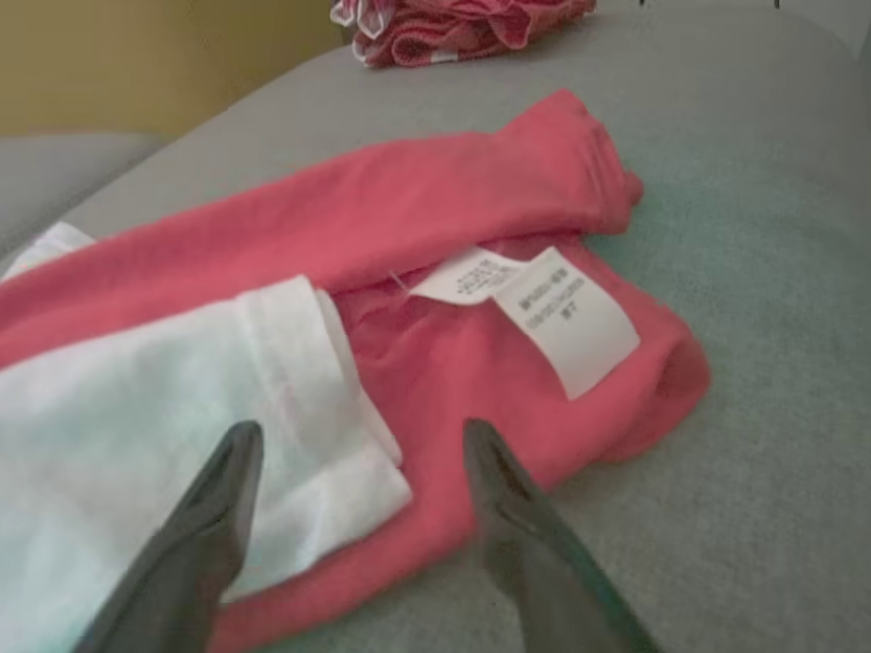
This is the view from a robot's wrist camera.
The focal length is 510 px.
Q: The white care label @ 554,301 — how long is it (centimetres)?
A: 3.3cm
